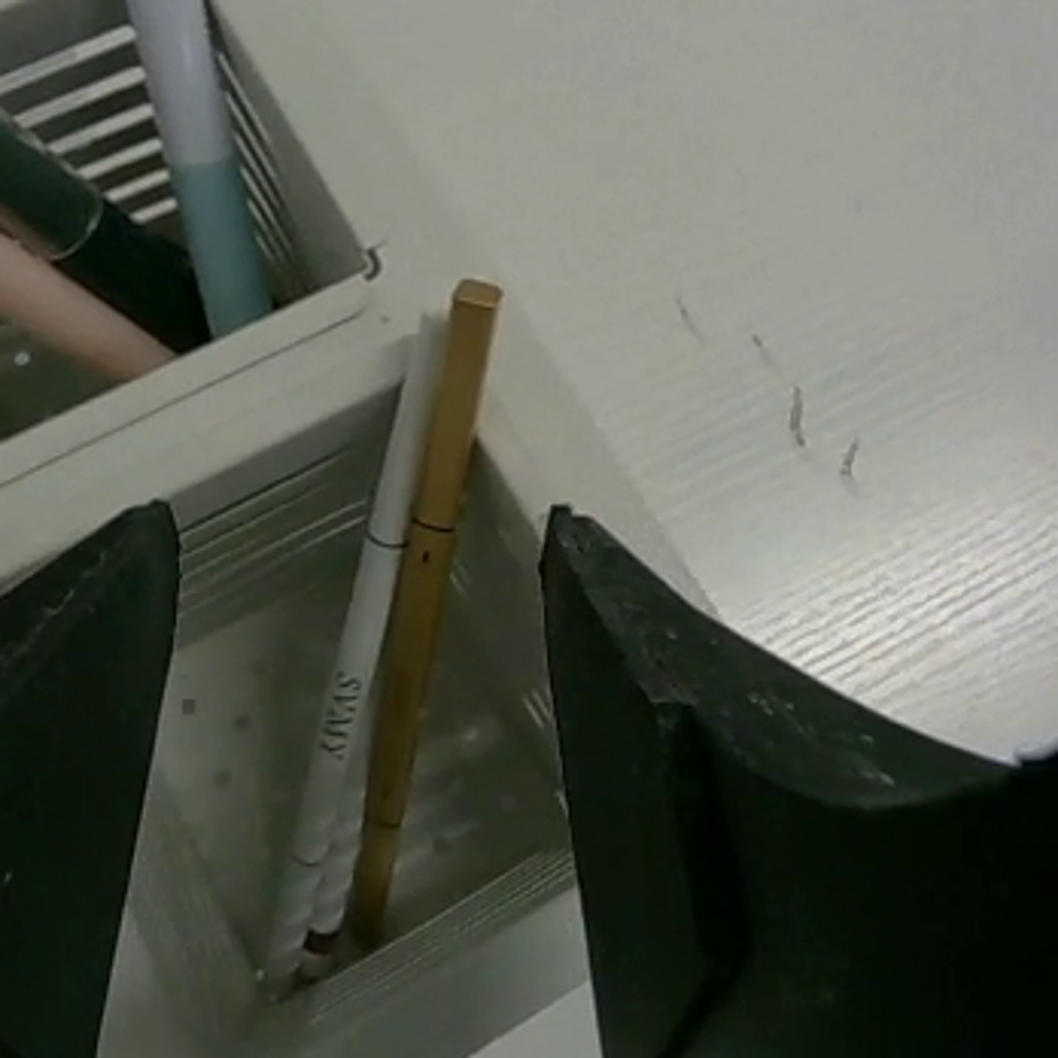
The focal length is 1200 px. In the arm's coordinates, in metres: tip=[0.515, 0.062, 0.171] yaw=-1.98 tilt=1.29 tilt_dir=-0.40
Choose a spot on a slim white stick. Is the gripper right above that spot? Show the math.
Slim white stick: at (357, 655)
Where the gripper would land: (383, 631)
Error right in the picture ≈ -0.005 m
Error up in the picture ≈ -0.003 m
Picture right, in the arm's axes = (cos(yaw), sin(yaw)) = (cos(-1.98), sin(-1.98)) = (-0.398, -0.917)
Picture up, in the arm's axes = (-sin(yaw), cos(yaw)) = (0.917, -0.398)
Move = error right * picture right + error up * picture up = -0.005 * (-0.398, -0.917) + (-0.003) * (0.917, -0.398) = (-0.001, 0.006) m
Goal = tip + move = (0.515, 0.062) + (-0.001, 0.006) = (0.514, 0.068) m
Length of the move = sqrt((-0.001)^2 + 0.006^2) = 0.006 m
Lined up (within 0.02 m)? 0.006 < 0.02, so yes
